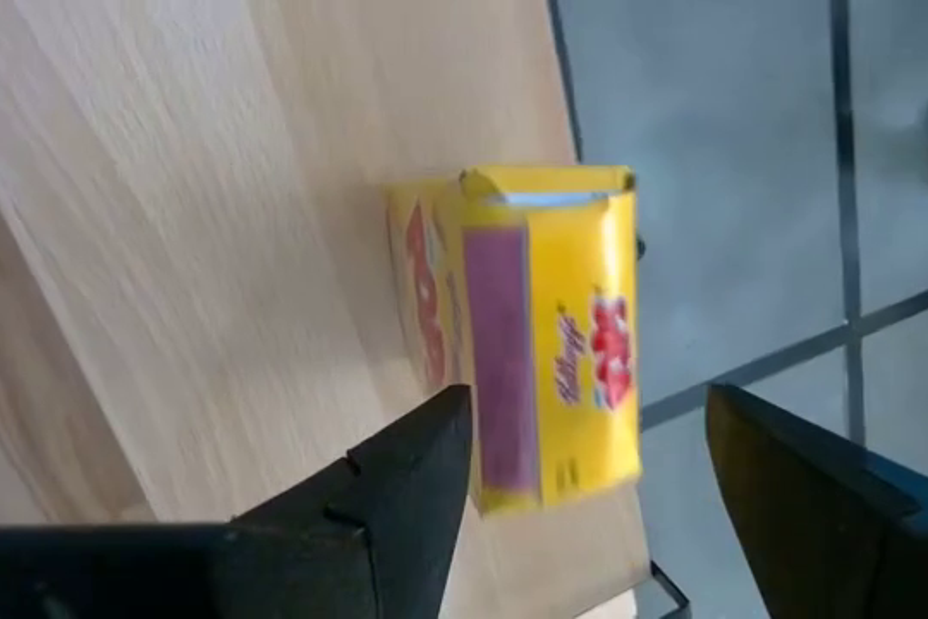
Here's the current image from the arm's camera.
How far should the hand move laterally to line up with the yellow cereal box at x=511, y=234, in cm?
1.7 cm left.
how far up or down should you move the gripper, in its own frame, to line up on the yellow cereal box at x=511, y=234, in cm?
3.2 cm up.
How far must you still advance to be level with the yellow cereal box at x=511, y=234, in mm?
7 mm.
